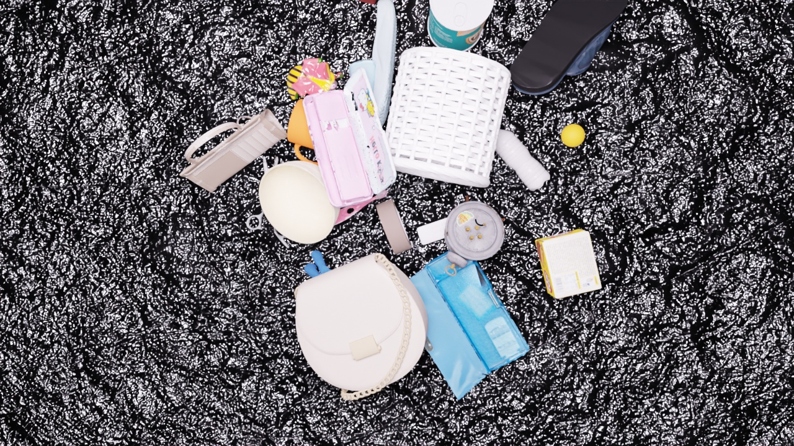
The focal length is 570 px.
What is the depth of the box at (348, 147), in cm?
90.5
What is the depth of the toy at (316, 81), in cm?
101.7
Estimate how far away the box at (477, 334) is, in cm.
102.5
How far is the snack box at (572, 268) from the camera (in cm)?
100.8
